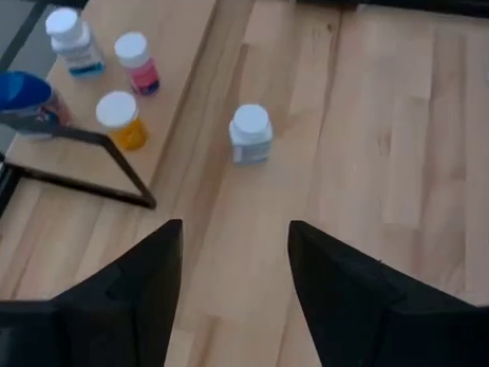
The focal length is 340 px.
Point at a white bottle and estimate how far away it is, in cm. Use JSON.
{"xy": [73, 39], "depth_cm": 41.9}
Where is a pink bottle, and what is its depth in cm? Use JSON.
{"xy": [136, 60], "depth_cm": 39.2}
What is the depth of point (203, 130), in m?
0.481
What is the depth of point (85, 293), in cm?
6.2
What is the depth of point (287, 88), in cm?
49.6
